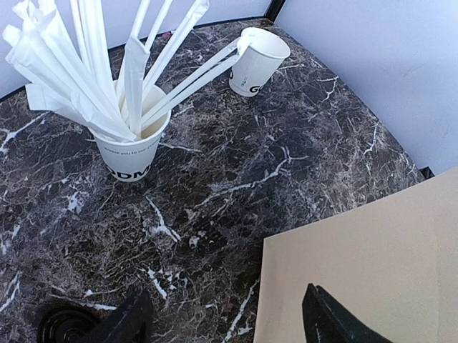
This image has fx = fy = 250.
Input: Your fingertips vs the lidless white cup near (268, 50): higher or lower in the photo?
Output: lower
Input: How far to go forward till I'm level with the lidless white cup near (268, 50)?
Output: 367 mm
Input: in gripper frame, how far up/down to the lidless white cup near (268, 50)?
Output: up by 124 mm
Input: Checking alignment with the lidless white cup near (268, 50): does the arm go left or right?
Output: right
